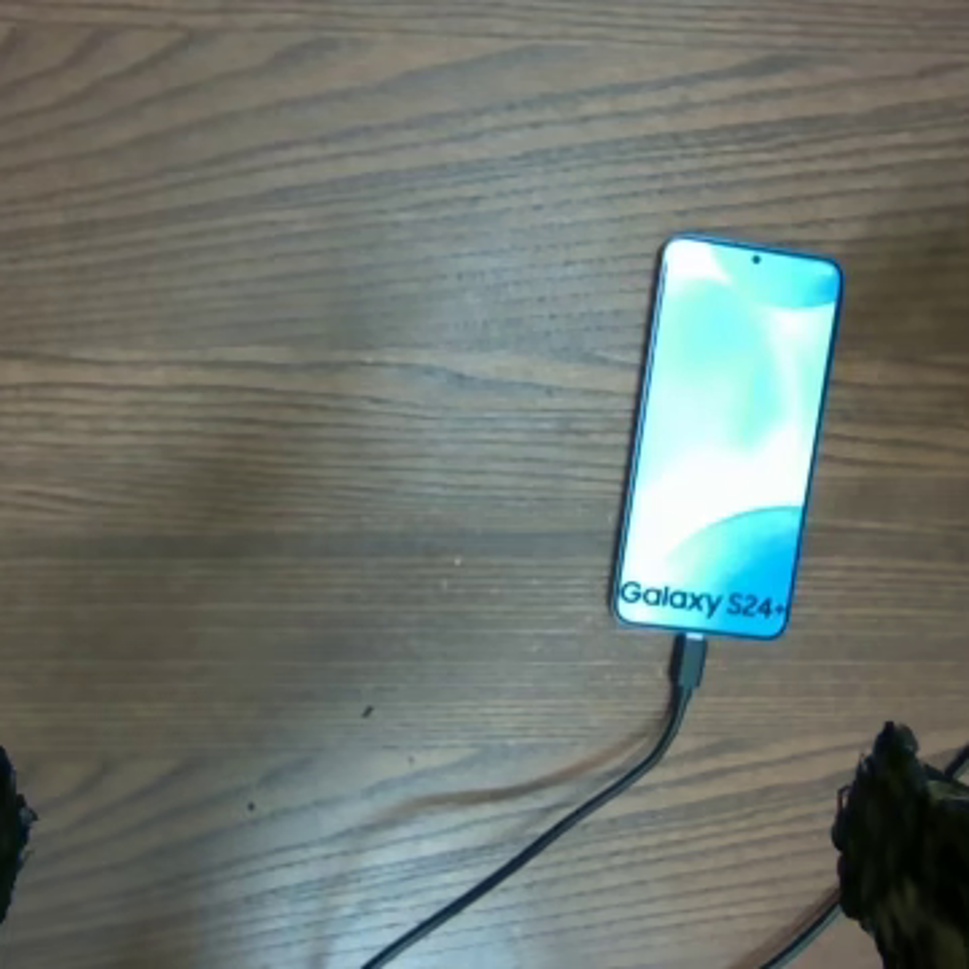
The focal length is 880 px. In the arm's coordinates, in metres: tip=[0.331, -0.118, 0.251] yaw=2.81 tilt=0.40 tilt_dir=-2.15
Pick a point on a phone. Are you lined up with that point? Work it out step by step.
Phone: pixel (749, 300)
Spot straight below the gripper: (377, 526)
Error right in the image ≈ 0.148 m
Error up in the image ≈ 0.093 m
Image right, in the arm's axes = (cos(yaw), sin(yaw)) = (cos(2.81), sin(2.81)) = (-0.946, 0.326)
Image up, in the arm's axes = (-sin(yaw), cos(yaw)) = (-0.326, -0.946)
Move = error right × image right + error up × image up = 0.148 × (-0.946, 0.326) + 0.093 × (-0.326, -0.946) = (-0.170, -0.040) m
Goal = tip + move = (0.331, -0.118) + (-0.170, -0.040) = (0.161, -0.158) m
Distance to move = √((-0.170)² + (-0.040)²) = 0.175 m
Lined up (within 0.02 m)? 0.175 ≥ 0.02, so no
